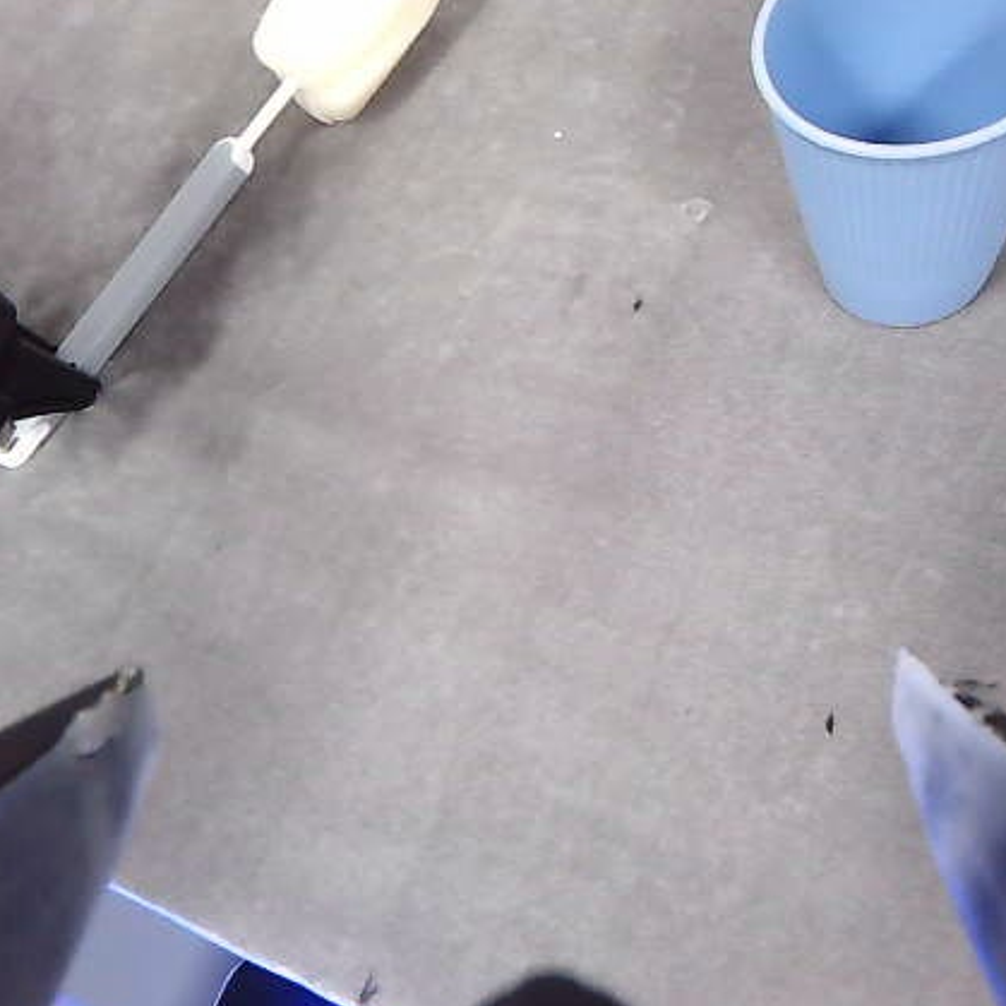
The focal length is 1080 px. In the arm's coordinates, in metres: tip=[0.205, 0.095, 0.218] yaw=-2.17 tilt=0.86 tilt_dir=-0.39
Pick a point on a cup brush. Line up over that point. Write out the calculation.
Cup brush: at (183, 231)
Going straight down, the gripper lands at: (701, 894)
Offset right in the image ≈ -0.197 m
Offset up in the image ≈ 0.263 m
Image right, in the arm's axes = (cos(yaw), sin(yaw)) = (cos(-2.17), sin(-2.17)) = (-0.564, -0.826)
Image up, in the arm's axes = (-sin(yaw), cos(yaw)) = (0.826, -0.564)
Move = offset right × image right + offset up × image up = -0.197 × (-0.564, -0.826) + 0.263 × (0.826, -0.564) = (0.328, 0.014) m
Target = tip + move = (0.205, 0.095) + (0.328, 0.014) = (0.533, 0.109) m
Distance to move = √(0.328² + 0.014²) = 0.328 m
Lined up before the move (within 0.02 m)? 0.328 ≥ 0.02, so no
